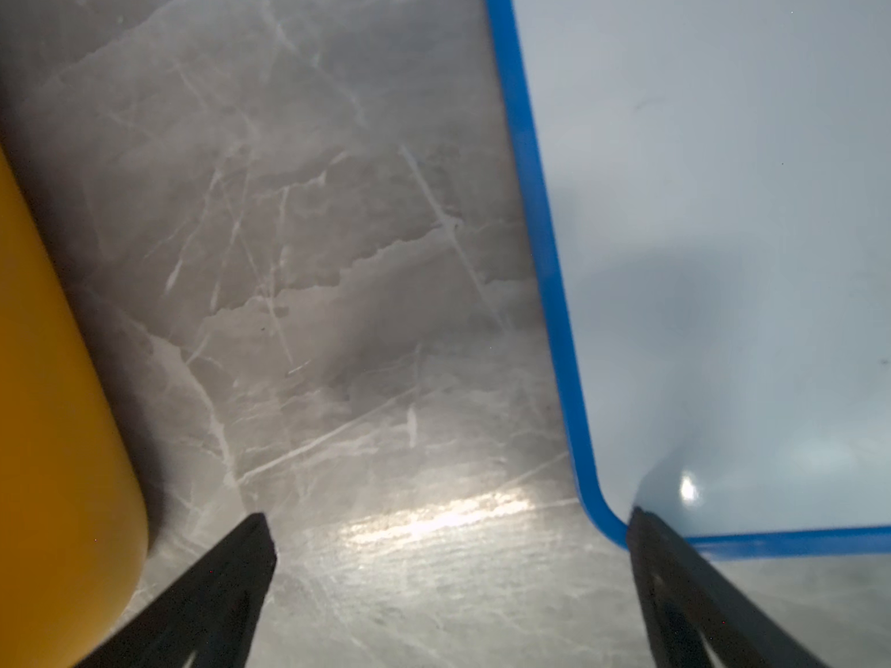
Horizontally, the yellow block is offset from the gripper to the left.
